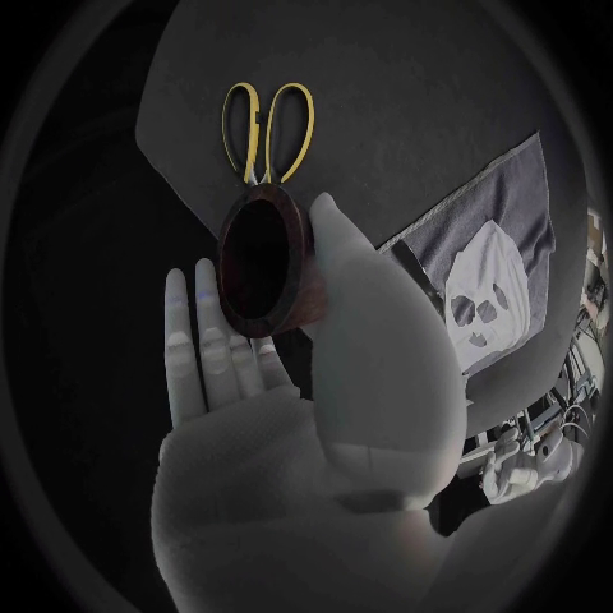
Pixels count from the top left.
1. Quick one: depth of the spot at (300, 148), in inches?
I'd say 6.3 inches.
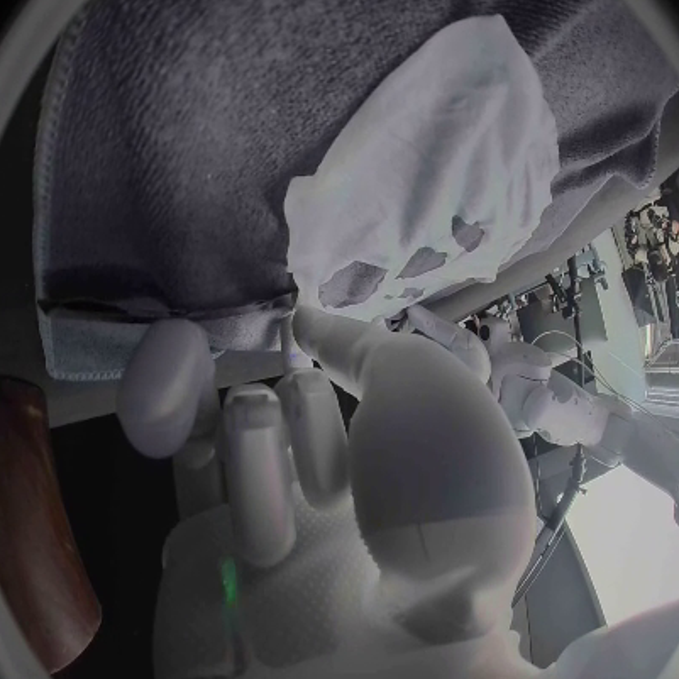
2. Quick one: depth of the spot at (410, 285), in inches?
I'd say 7.2 inches.
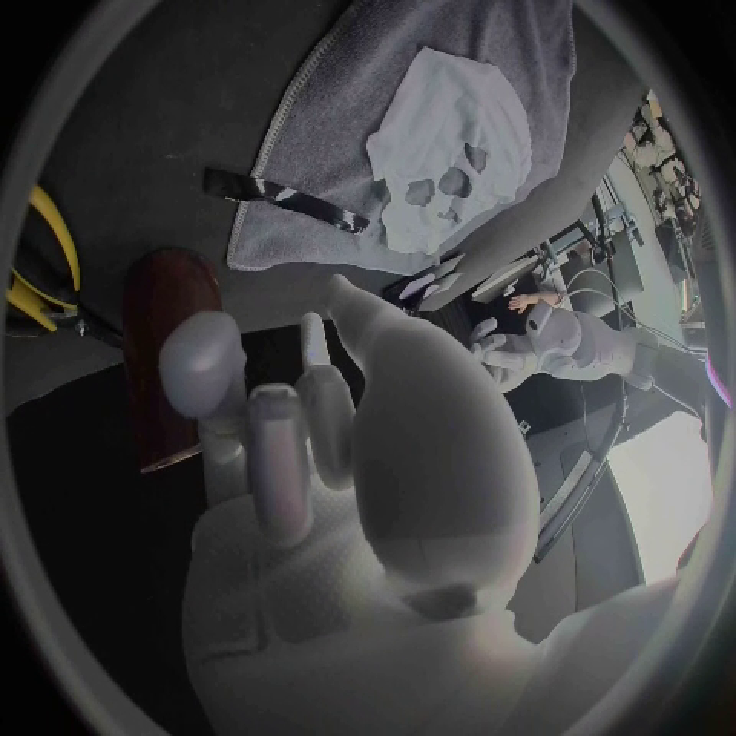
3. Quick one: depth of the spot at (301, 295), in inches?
I'd say 10.5 inches.
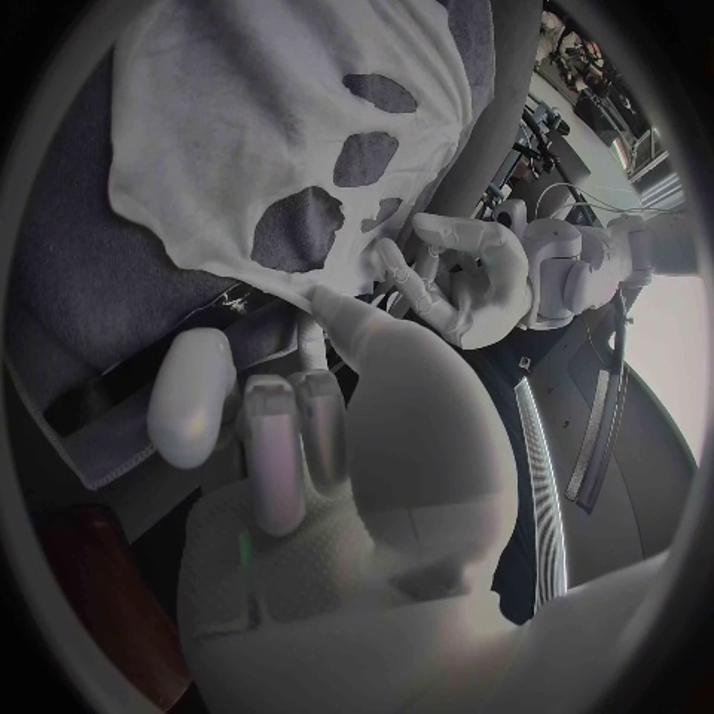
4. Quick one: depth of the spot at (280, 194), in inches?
I'd say 2.7 inches.
